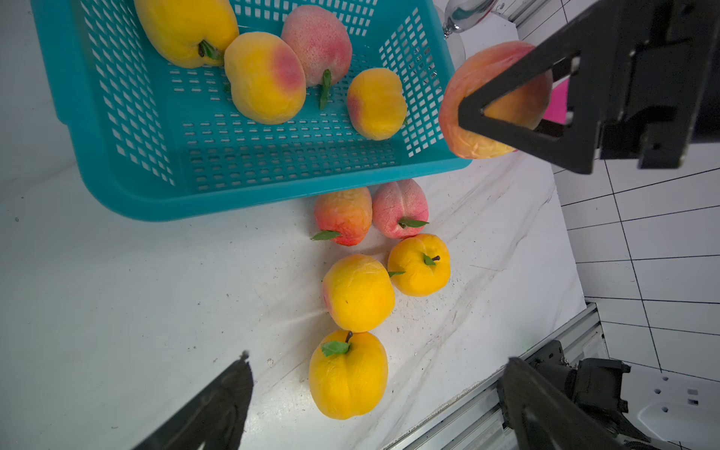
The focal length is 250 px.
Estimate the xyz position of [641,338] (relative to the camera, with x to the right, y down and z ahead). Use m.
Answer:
(0.589, 0.230, 0.547)

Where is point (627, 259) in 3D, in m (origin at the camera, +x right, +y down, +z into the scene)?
(0.562, 0.069, 0.551)

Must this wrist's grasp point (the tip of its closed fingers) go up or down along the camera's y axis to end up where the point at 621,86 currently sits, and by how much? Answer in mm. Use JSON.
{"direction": "up", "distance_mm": 103}

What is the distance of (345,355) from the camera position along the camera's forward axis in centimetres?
24.6

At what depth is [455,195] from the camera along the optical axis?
17.17 inches

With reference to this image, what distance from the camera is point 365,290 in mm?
245

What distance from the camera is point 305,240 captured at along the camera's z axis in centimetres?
29.9

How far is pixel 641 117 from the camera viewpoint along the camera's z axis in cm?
10.9

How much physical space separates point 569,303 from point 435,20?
59.0 centimetres

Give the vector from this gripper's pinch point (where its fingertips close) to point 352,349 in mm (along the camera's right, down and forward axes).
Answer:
(-17, 64, 154)

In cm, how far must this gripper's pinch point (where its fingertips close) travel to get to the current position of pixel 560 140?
13.4

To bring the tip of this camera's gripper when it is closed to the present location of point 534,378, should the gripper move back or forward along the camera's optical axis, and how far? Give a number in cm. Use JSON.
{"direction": "back", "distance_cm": 1.7}

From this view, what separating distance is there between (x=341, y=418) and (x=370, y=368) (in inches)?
2.08

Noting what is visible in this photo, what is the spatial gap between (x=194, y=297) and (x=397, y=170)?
0.737 feet

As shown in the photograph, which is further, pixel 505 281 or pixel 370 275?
pixel 505 281

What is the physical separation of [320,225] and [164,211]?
0.137m

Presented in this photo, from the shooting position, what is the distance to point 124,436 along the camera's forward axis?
20.2cm

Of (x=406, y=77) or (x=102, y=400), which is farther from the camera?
(x=406, y=77)

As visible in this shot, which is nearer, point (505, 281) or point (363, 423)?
point (363, 423)

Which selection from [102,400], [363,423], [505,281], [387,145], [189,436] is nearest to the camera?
[189,436]

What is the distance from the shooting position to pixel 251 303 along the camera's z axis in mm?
260

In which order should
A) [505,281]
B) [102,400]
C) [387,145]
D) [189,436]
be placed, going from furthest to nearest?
[505,281]
[387,145]
[102,400]
[189,436]

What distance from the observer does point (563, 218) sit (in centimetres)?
60.4

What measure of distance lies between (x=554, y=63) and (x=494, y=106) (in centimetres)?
3.4

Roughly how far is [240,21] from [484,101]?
1.004ft

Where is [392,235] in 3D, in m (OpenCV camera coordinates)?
(0.029, 0.012, 0.320)

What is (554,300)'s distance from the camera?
0.530 meters
